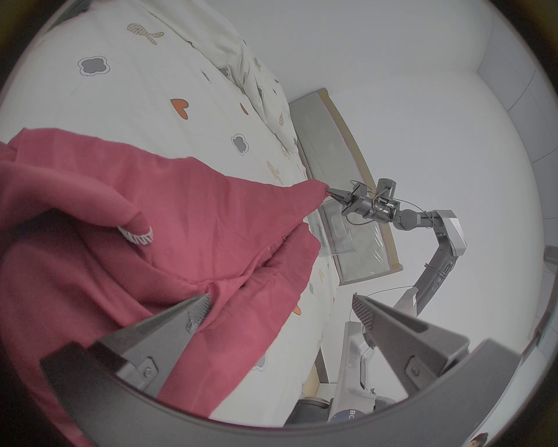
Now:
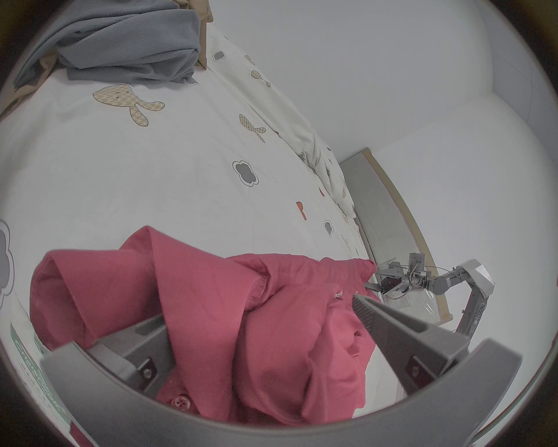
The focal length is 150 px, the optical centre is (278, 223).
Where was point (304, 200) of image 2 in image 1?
[194, 101]
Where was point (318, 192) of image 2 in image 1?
[236, 107]
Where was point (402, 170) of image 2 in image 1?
[360, 116]
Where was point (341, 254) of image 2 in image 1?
[257, 178]
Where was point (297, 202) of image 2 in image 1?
[175, 100]
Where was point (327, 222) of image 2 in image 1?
[239, 136]
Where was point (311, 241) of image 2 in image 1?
[182, 142]
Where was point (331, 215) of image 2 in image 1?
[252, 135]
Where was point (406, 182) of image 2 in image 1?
[362, 128]
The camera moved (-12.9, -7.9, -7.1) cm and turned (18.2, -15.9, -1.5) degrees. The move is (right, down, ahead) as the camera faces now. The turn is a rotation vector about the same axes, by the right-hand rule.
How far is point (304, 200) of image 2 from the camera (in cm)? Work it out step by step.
In image 1: (194, 101)
Lens distortion: too large to triangulate
Depth: about 34.6 cm
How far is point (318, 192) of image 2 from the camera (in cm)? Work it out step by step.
In image 1: (236, 107)
Lens distortion: too large to triangulate
Depth: about 48.2 cm
